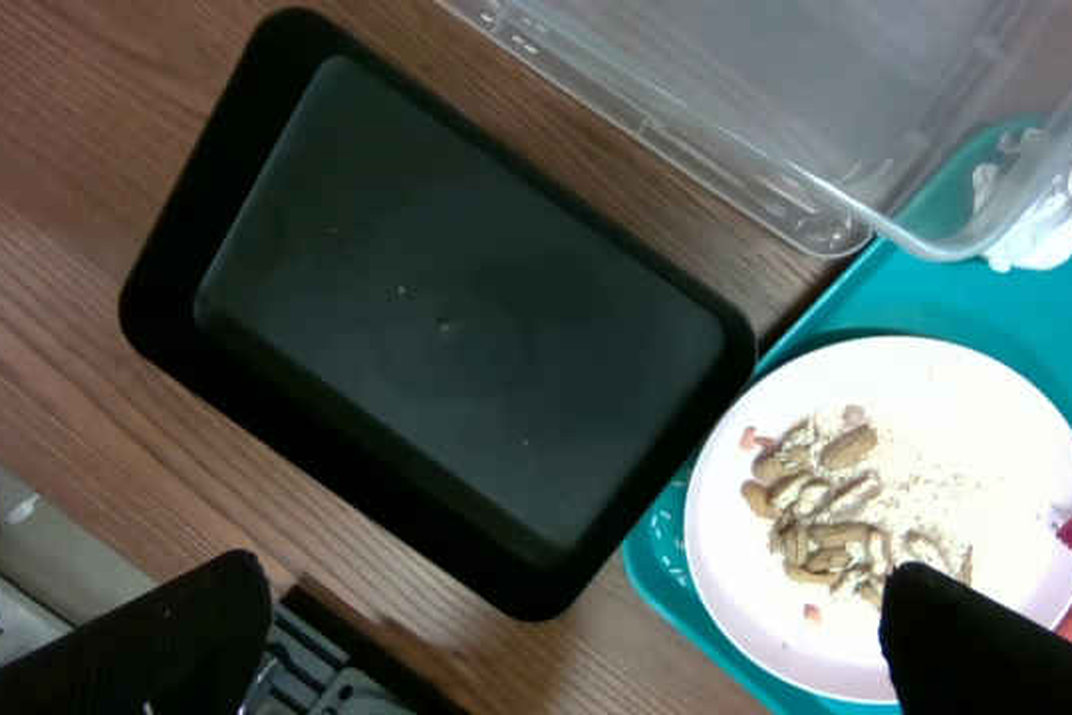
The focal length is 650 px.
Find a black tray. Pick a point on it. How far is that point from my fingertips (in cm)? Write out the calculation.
Where the fingertips would meet: at (571, 587), depth ≈ 9.5 cm
Black tray: at (384, 294), depth ≈ 33.7 cm
Forward = object depth - fingertip depth = 33.7 - 9.5 = 24.2 cm
Right of the fingertips ≈ -10.0 cm
Down from the fingertips ≈ -6.7 cm
Straight-line distance = sqrt(forward^2 + right^2 + down^2) = sqrt(24.2^2 + (-10.0)^2 + (-6.7)^2) = 27.0 cm
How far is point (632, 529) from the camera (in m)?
0.319
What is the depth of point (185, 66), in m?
0.330
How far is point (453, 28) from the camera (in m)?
0.313
